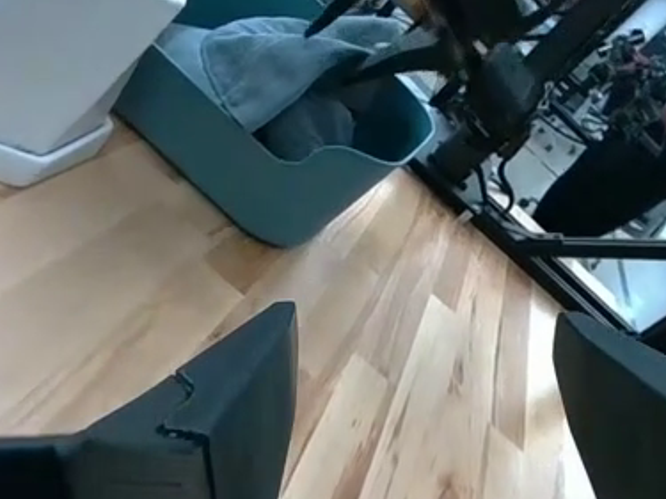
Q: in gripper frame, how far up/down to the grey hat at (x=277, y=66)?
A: Move the gripper 0.032 metres up.
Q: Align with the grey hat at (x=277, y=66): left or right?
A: From what I can see, left.
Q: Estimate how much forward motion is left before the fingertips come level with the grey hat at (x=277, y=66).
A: 0.338 metres from the fingertips.
